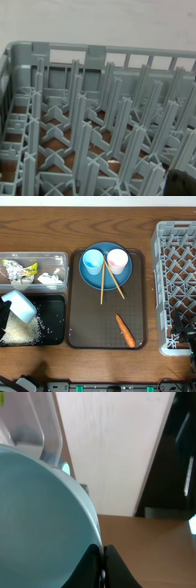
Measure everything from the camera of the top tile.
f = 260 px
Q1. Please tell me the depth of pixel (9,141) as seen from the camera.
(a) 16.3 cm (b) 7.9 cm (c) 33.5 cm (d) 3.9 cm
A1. (c)

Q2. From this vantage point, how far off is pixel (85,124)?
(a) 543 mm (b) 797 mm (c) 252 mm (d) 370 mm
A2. (c)

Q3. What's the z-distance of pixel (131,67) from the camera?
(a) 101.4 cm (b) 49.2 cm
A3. (b)

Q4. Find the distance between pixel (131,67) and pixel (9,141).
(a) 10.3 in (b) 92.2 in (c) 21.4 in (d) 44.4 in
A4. (a)

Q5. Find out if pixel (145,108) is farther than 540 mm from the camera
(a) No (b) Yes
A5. (a)

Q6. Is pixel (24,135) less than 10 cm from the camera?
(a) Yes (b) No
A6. (b)

